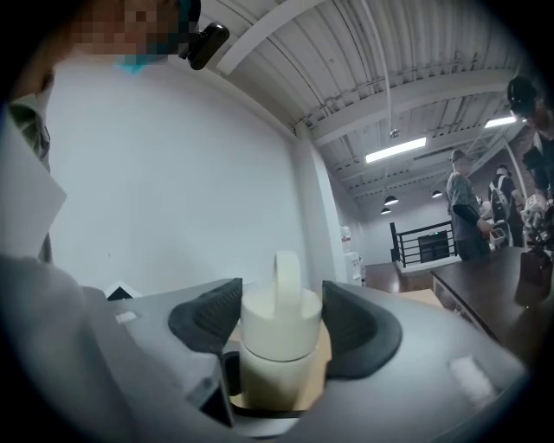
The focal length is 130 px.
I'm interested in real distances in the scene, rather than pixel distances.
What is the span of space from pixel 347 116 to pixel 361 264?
112.32 inches

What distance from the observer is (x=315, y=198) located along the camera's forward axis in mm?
1450

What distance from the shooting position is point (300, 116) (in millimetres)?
1638

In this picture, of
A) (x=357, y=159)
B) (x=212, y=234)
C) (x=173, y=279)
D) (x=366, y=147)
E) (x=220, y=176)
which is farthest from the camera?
(x=357, y=159)

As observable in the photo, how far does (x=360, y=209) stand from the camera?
496.2cm

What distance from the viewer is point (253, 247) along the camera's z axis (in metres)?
0.839

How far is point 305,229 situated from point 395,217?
4.999m

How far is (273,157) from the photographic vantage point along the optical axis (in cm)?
126.9

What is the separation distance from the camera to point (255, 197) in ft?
3.146

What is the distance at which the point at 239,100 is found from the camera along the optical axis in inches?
39.51

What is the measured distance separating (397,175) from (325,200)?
408.9cm

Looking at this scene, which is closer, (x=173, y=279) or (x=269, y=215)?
(x=173, y=279)

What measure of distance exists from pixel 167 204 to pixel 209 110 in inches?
31.73

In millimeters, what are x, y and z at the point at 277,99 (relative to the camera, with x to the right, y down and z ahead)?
(-46, -1541, 1343)

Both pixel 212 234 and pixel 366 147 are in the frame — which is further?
pixel 366 147

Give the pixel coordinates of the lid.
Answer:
(277, 315)

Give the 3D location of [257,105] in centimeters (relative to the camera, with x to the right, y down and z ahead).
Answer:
(-24.1, -116.6, 108.8)

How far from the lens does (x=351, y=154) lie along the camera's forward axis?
8.471 ft
